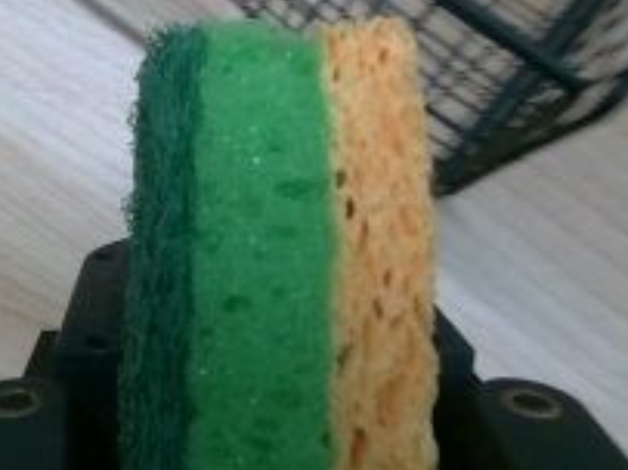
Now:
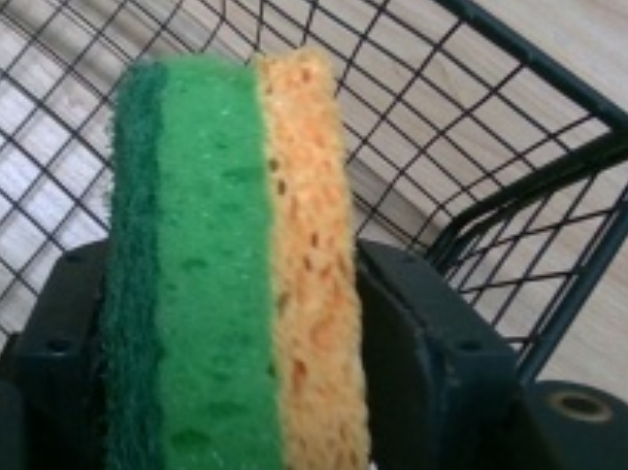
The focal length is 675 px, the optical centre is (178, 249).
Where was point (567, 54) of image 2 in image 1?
out of view
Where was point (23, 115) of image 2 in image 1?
out of view
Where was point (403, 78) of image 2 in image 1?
out of view
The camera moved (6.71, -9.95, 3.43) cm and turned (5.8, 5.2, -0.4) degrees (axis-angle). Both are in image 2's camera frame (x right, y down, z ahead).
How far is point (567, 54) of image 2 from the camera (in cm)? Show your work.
Match in image 1: out of view, so can't triangulate
Depth ≈ 19.1 cm
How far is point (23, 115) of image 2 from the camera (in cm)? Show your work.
Match in image 1: out of view, so can't triangulate
Depth ≈ 18.2 cm
